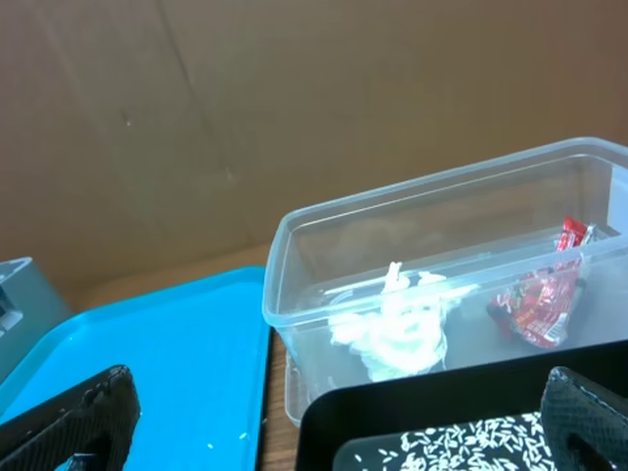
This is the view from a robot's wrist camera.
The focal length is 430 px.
**Question:** Suppose you drive the end effector forward by 0.3 m. Would you still come up short of the red snack wrapper at x=529, y=309? Yes or no?
**Answer:** No.

**Question:** Relative to my gripper, is the red snack wrapper at x=529, y=309 on the left or the right? Answer in a sentence.
**Answer:** Pretty sure it's right.

